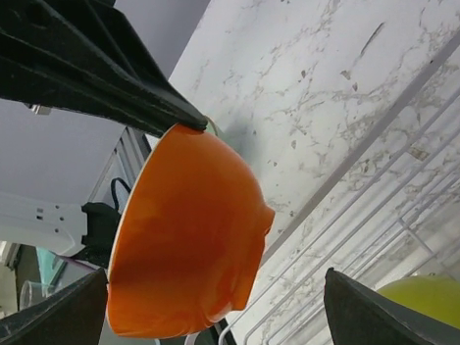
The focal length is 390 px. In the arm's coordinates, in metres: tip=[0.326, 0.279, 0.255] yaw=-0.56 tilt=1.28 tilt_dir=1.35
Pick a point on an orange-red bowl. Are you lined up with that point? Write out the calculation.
Orange-red bowl: at (187, 237)
Going straight down, the gripper lands at: (441, 303)
Error right in the picture ≈ -0.008 m
Error up in the picture ≈ 0.018 m
Picture right, in the arm's axes = (cos(yaw), sin(yaw)) = (cos(-0.56), sin(-0.56)) = (0.847, -0.531)
Picture up, in the arm's axes = (-sin(yaw), cos(yaw)) = (0.531, 0.847)
Move = error right × picture right + error up × picture up = -0.008 × (0.847, -0.531) + 0.018 × (0.531, 0.847) = (0.003, 0.019) m
Target = tip + move = (0.326, 0.279) + (0.003, 0.019) = (0.329, 0.298) m
Length of the move = √(0.003² + 0.019²) = 0.019 m
Lined up (within 0.02 m)? 0.019 < 0.02, so yes
